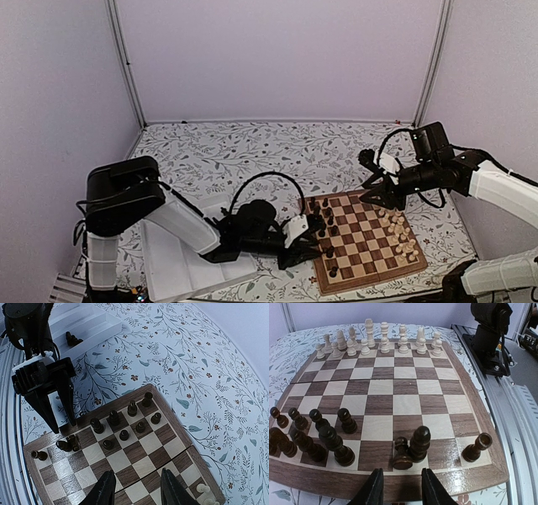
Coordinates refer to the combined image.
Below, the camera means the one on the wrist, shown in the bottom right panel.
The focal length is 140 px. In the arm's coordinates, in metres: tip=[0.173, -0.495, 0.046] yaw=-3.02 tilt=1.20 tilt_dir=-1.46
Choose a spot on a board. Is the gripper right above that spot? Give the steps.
Board: pixel (395, 387)
Going straight down, the gripper lands at: (402, 479)
Offset right in the picture ~ -0.008 m
Offset up in the picture ~ 0.108 m
Picture right, in the arm's axes = (cos(yaw), sin(yaw)) = (cos(-3.02), sin(-3.02)) = (-0.993, -0.121)
Picture up, in the arm's axes = (-sin(yaw), cos(yaw)) = (0.121, -0.993)
Move = offset right * picture right + offset up * picture up = -0.008 * (-0.993, -0.121) + 0.108 * (0.121, -0.993) = (0.021, -0.106) m
New position = tip + move = (0.173, -0.495) + (0.021, -0.106) = (0.194, -0.601) m
Distance to move = sqrt(0.021**2 + (-0.106)**2) = 0.108 m
Lined up (within 0.02 m)? 0.108 >= 0.02, so no
